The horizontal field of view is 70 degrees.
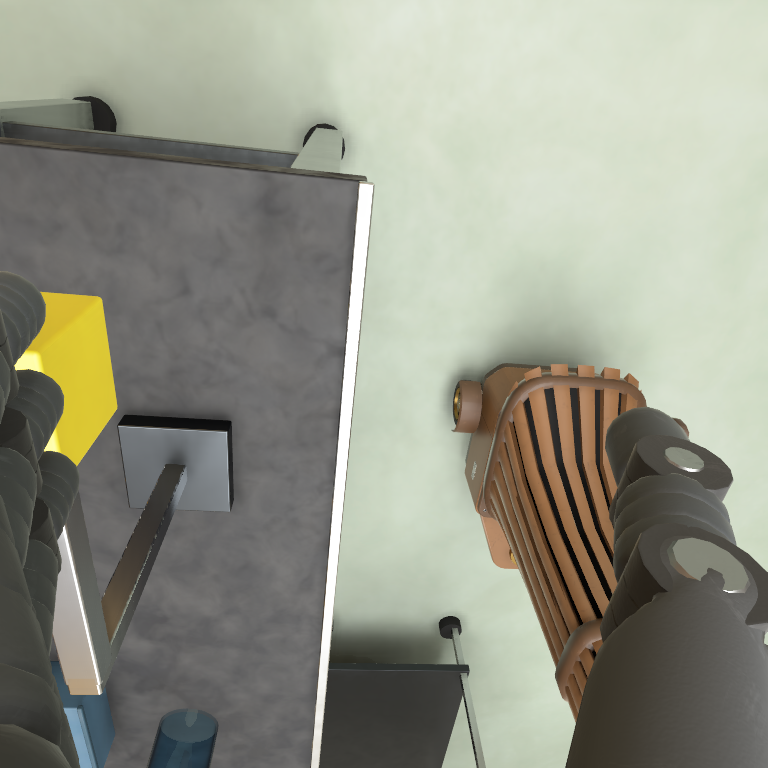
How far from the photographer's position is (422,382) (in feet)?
4.906

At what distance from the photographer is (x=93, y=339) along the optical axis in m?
0.240

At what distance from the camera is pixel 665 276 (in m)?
1.389

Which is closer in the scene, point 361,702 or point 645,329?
point 645,329

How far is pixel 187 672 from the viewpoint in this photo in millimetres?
706

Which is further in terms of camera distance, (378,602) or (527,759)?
(527,759)

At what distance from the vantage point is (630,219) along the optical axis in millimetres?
1314

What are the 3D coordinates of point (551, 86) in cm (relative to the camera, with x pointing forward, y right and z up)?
(116.5, 35.7, 63.4)

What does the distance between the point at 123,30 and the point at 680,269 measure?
4.463 ft

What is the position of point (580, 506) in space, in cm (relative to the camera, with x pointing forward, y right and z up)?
(110.6, 39.8, -24.8)

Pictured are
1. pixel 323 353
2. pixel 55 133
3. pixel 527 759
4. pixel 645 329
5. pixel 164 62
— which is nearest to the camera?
pixel 323 353

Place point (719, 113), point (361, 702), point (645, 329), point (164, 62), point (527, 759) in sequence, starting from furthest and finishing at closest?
point (527, 759)
point (361, 702)
point (645, 329)
point (719, 113)
point (164, 62)

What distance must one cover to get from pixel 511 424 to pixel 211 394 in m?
0.860

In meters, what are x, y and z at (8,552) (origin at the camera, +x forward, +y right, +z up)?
(0.056, -0.039, -0.017)

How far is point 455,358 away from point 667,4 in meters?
0.875

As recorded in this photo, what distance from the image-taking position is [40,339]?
203mm

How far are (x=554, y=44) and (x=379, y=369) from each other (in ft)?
2.718

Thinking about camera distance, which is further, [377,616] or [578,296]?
[377,616]

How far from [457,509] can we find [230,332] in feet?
4.488

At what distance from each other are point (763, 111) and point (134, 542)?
4.900ft

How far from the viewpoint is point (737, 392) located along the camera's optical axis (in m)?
1.575

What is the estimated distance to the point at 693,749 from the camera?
61 mm

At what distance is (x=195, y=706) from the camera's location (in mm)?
741
